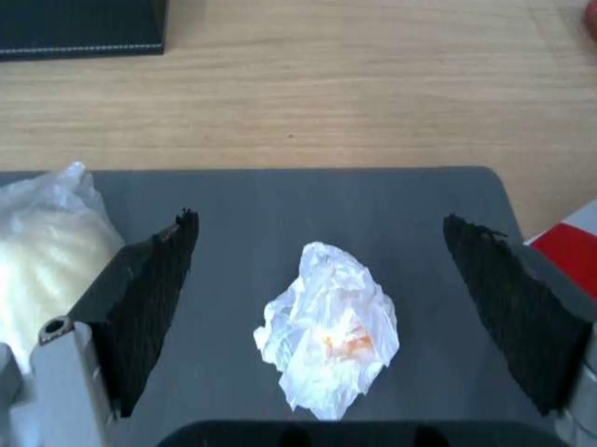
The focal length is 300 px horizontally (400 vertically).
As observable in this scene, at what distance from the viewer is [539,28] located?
380 millimetres

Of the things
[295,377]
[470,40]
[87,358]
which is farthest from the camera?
[470,40]

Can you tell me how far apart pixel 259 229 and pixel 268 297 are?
0.136 ft

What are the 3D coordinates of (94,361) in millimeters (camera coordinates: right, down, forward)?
(-46, 23, 67)

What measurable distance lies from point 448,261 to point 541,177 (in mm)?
133

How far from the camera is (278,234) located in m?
0.231

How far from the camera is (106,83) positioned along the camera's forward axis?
288 millimetres

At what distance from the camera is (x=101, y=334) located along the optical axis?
0.069 meters

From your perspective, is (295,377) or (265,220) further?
(265,220)

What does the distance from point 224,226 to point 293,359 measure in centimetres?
9.3

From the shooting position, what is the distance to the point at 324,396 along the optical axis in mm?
179

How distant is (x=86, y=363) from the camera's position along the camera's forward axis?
0.206 feet

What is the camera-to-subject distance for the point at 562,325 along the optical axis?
7.5cm

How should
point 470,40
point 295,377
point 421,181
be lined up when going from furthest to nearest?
point 470,40 > point 421,181 > point 295,377

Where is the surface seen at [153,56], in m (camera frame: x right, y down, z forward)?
(-0.151, -0.129, 0.307)

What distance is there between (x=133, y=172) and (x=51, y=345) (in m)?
0.202

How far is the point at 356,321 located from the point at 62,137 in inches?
10.68

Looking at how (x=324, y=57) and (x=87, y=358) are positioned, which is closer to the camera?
(x=87, y=358)

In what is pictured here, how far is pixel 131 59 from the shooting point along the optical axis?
30.3cm

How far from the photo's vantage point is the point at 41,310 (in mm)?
152

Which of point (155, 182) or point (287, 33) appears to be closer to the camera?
point (155, 182)

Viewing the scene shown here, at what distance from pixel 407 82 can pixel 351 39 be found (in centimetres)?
7.3

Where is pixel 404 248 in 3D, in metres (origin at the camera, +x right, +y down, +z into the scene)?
(0.083, 0.015, 0.239)
